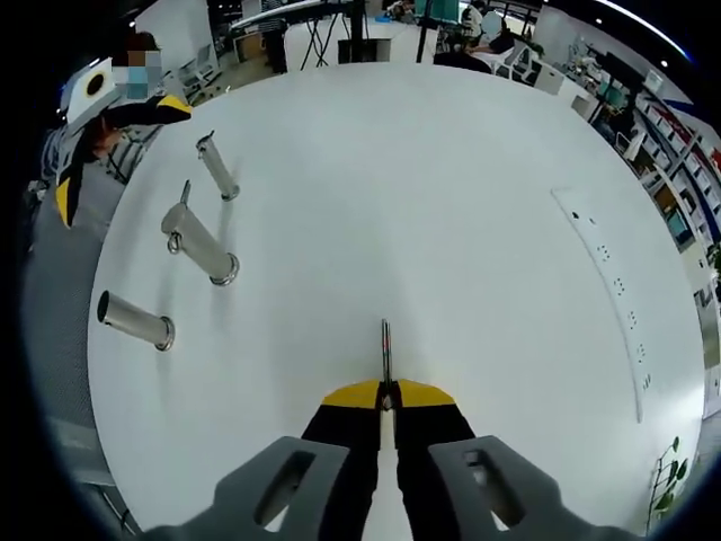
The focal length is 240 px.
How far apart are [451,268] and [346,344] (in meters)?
0.084

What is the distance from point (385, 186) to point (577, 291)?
0.192 meters

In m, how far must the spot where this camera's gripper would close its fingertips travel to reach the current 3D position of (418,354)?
0.028

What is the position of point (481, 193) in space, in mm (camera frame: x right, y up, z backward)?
(95, 74, -190)

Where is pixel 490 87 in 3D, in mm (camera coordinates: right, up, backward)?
(252, 411, -351)

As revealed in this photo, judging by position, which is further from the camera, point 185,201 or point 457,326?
point 457,326

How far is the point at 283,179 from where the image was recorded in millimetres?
186

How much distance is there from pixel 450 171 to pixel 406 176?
0.146ft

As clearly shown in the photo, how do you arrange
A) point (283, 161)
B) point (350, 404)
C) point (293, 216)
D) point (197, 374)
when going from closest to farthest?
1. point (350, 404)
2. point (197, 374)
3. point (293, 216)
4. point (283, 161)

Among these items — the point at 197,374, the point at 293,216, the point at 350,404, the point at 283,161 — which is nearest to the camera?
the point at 350,404

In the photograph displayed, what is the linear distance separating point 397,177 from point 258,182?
0.123m

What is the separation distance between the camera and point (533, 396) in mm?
119

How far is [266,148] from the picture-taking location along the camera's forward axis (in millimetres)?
207

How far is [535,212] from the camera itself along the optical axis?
0.613ft

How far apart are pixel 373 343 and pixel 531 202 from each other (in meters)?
0.200

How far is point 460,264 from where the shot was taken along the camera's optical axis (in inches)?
6.20

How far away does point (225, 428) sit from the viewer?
0.103 metres

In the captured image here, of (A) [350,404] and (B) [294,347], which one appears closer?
(A) [350,404]

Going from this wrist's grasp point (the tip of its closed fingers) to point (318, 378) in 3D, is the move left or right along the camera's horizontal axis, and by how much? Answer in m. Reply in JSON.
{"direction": "left", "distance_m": 0.036}

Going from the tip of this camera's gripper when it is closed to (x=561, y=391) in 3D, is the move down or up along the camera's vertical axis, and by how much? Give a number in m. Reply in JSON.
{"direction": "down", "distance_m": 0.022}

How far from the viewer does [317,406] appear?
11.6 cm

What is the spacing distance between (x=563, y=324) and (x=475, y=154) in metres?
0.187

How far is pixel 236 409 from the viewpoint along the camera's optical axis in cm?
11.0

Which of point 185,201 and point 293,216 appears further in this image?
point 293,216

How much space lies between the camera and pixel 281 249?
0.156 meters

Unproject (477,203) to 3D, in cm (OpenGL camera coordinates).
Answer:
(8.7, 6.2, -18.3)

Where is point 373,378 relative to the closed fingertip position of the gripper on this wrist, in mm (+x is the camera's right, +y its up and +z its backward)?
(-5, 5, 1)
